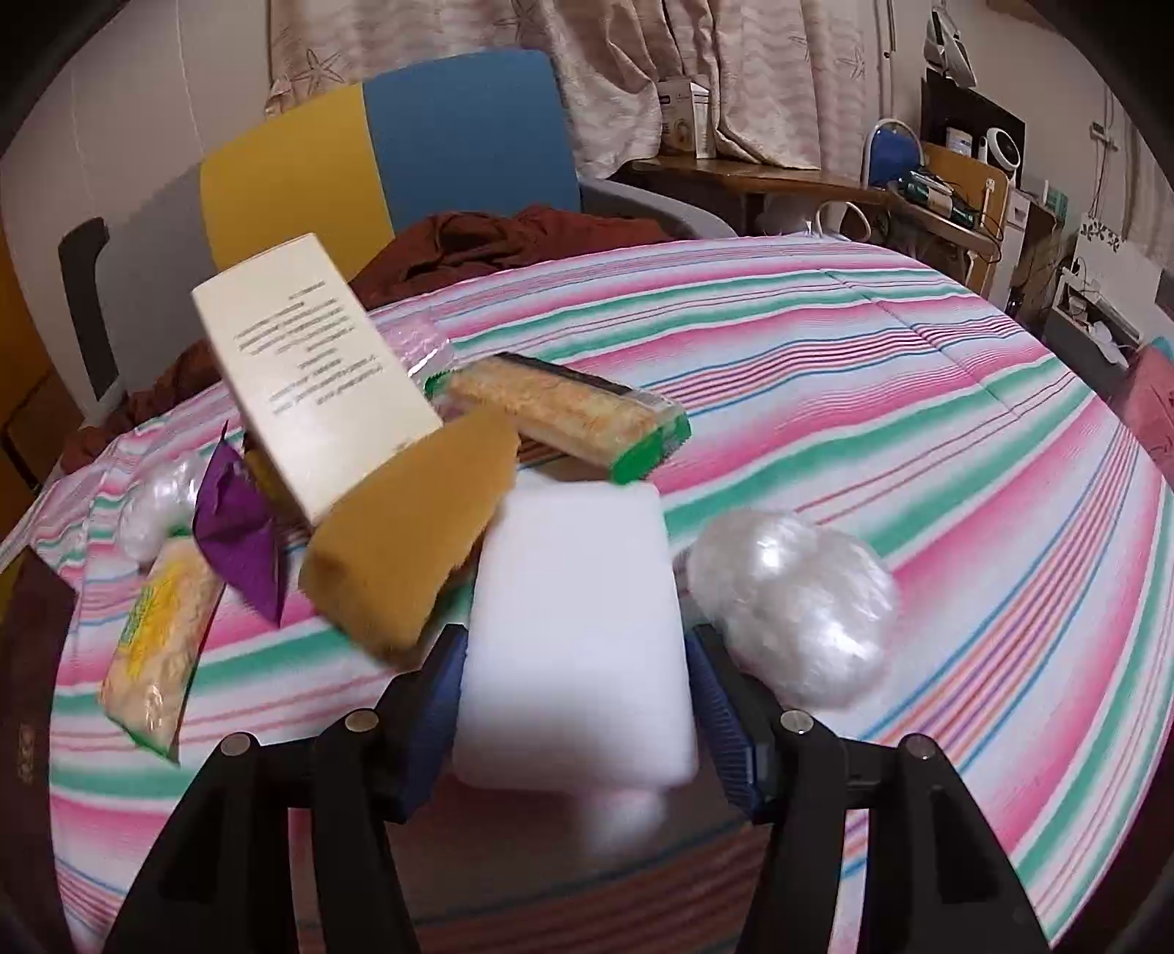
From where the picture was taken, the purple packet is about 4.7 inches away.
Looking through the camera, the white foam block is about 3.9 inches away.
The white foam block is roughly 2.1 inches across.
